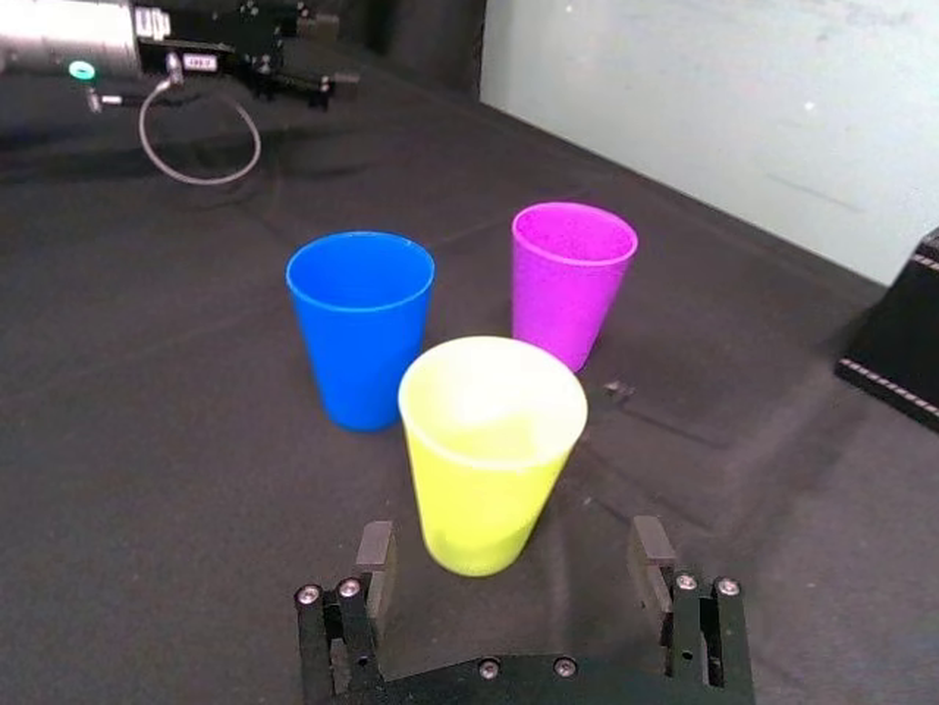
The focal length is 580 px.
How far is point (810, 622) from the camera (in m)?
0.23
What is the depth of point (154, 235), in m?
0.41
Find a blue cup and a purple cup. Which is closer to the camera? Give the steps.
Blue cup: pixel (363, 325), depth ≈ 23.3 cm
Purple cup: pixel (571, 281), depth ≈ 28.0 cm
Depths: 23.3 < 28.0
Closer: blue cup
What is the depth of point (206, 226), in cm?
42.7
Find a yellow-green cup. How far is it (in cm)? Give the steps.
Location: (487, 448)
Endpoints: (424, 540), (524, 342)
Apparent span = sqrt((524 - 424)^2 + (540 - 342)^2) = 222 px
True span ≈ 8.8 cm
Distance from the camera = focal length * true span / apparent span = 580 * 8.8 / 222 = 23.0 cm
